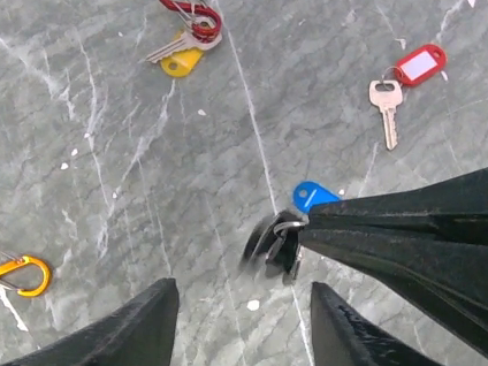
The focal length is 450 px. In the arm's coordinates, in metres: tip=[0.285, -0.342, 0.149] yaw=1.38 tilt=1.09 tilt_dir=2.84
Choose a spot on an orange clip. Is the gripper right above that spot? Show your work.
Orange clip: pixel (22, 261)
Going straight down, the gripper lands at: (222, 312)
Error right in the image ≈ -0.117 m
Error up in the image ≈ 0.026 m
Image right, in the arm's axes = (cos(yaw), sin(yaw)) = (cos(1.38), sin(1.38)) = (0.190, 0.982)
Image up, in the arm's axes = (-sin(yaw), cos(yaw)) = (-0.982, 0.190)
Move = error right * image right + error up * image up = -0.117 * (0.190, 0.982) + 0.026 * (-0.982, 0.190) = (-0.048, -0.110) m
Goal = tip + move = (0.285, -0.342) + (-0.048, -0.110) = (0.237, -0.452) m
Length of the move = sqrt((-0.048)^2 + (-0.110)^2) = 0.120 m
Lined up (within 0.02 m)? 0.120 >= 0.02, so no
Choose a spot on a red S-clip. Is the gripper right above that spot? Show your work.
Red S-clip: pixel (192, 6)
Going straight down, the gripper lands at: (222, 312)
Error right in the image ≈ -0.027 m
Error up in the image ≈ 0.201 m
Image right, in the arm's axes = (cos(yaw), sin(yaw)) = (cos(1.38), sin(1.38)) = (0.190, 0.982)
Image up, in the arm's axes = (-sin(yaw), cos(yaw)) = (-0.982, 0.190)
Move = error right * image right + error up * image up = -0.027 * (0.190, 0.982) + 0.201 * (-0.982, 0.190) = (-0.203, 0.012) m
Goal = tip + move = (0.285, -0.342) + (-0.203, 0.012) = (0.082, -0.330) m
Length of the move = sqrt((-0.203)^2 + 0.012^2) = 0.203 m
Lined up (within 0.02 m)? 0.203 >= 0.02, so no
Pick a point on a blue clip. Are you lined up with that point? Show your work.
Blue clip: pixel (311, 193)
Going straight down, the gripper lands at: (222, 312)
Error right in the image ≈ 0.057 m
Error up in the image ≈ 0.078 m
Image right, in the arm's axes = (cos(yaw), sin(yaw)) = (cos(1.38), sin(1.38)) = (0.190, 0.982)
Image up, in the arm's axes = (-sin(yaw), cos(yaw)) = (-0.982, 0.190)
Move = error right * image right + error up * image up = 0.057 * (0.190, 0.982) + 0.078 * (-0.982, 0.190) = (-0.066, 0.071) m
Goal = tip + move = (0.285, -0.342) + (-0.066, 0.071) = (0.219, -0.271) m
Length of the move = sqrt((-0.066)^2 + 0.071^2) = 0.097 m
Lined up (within 0.02 m)? 0.097 >= 0.02, so no
